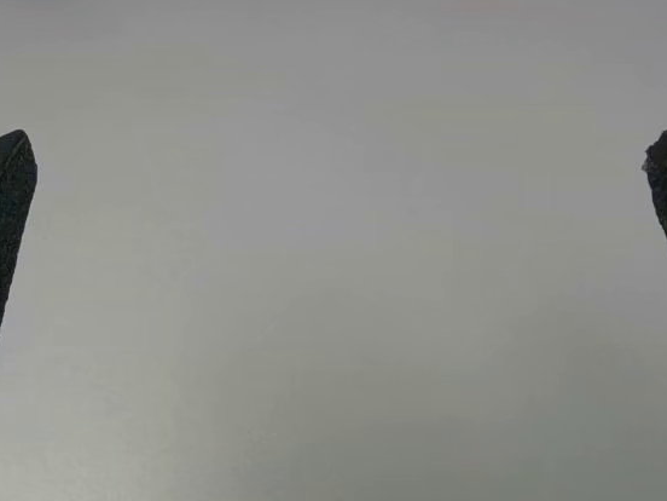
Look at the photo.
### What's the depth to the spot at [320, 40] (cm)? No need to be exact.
The z-distance from the camera to the spot at [320, 40] is 39 centimetres.

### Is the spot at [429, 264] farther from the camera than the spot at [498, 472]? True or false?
True.

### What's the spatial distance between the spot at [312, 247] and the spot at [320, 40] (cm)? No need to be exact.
The spot at [312, 247] and the spot at [320, 40] sit about 15 centimetres from each other.

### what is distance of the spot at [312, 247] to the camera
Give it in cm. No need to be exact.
The depth of the spot at [312, 247] is 29 centimetres.

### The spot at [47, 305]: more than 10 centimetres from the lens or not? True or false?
True.

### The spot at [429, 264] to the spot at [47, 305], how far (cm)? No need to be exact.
distance from the spot at [429, 264] to the spot at [47, 305] is roughly 14 centimetres

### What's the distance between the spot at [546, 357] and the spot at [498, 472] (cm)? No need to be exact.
Going straight from the spot at [546, 357] to the spot at [498, 472] covers 5 centimetres.

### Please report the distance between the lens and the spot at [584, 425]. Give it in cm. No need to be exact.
The camera sees the spot at [584, 425] at a depth of 25 centimetres.

